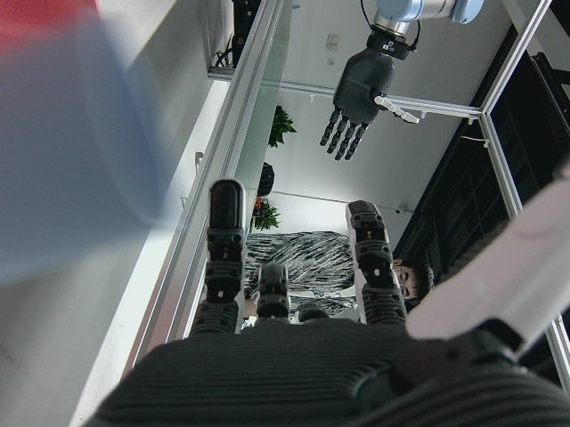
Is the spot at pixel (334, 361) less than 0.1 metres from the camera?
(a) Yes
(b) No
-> (a)
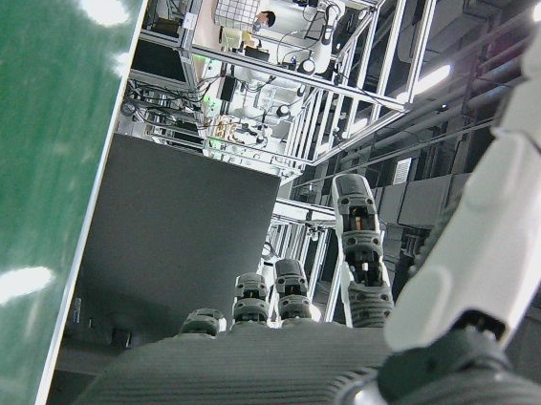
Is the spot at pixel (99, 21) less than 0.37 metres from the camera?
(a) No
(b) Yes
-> (b)
